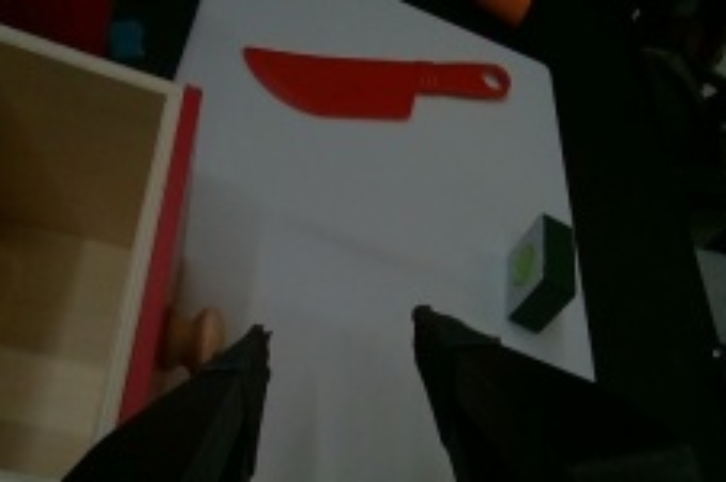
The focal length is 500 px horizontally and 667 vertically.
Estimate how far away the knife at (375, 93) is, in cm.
32.8
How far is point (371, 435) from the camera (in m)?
0.242
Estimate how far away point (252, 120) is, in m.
0.299
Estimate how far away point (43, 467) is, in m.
0.192
